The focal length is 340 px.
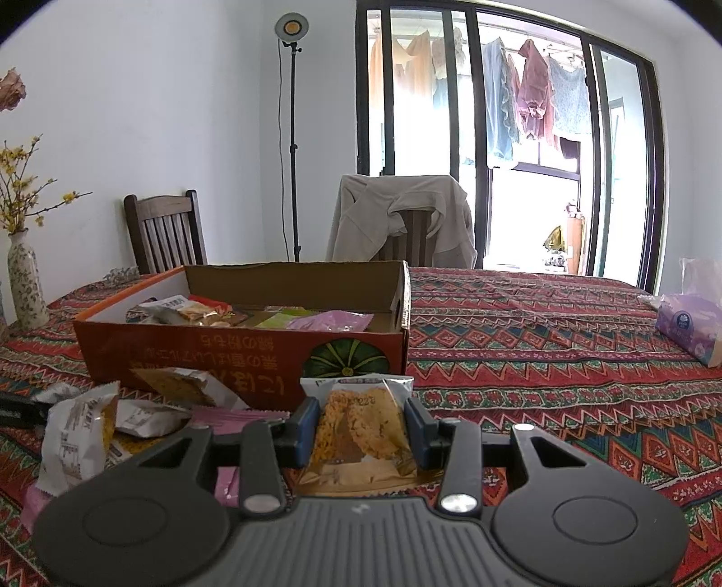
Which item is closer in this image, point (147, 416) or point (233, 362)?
point (147, 416)

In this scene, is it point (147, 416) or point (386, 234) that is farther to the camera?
point (386, 234)

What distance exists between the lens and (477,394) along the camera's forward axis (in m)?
0.261

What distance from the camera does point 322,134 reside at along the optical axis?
1.717 meters

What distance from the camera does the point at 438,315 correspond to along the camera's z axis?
0.431 metres

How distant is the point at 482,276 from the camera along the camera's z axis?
625mm

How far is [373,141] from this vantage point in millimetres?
1847

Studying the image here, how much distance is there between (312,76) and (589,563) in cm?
218.8

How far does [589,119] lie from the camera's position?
205.9 cm

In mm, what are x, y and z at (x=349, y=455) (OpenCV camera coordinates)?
(-4, 46, 113)

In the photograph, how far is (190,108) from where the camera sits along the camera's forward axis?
3.305 feet

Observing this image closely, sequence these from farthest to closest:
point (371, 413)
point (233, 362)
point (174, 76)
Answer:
point (174, 76) > point (233, 362) > point (371, 413)

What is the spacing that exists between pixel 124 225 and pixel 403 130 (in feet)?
5.506

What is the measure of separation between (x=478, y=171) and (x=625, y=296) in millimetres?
1589

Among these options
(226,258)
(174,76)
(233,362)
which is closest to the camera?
(233,362)

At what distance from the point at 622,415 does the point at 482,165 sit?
1978 millimetres

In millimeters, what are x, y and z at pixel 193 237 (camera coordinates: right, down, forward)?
(-647, -341, 1144)

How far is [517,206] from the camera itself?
3.133 metres

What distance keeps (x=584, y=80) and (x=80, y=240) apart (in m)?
3.640

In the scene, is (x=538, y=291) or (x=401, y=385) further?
(x=538, y=291)

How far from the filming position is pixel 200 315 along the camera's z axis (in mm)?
293

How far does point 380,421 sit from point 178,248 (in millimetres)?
1176

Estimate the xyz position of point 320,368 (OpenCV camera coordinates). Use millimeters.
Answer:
(-27, 28, 222)
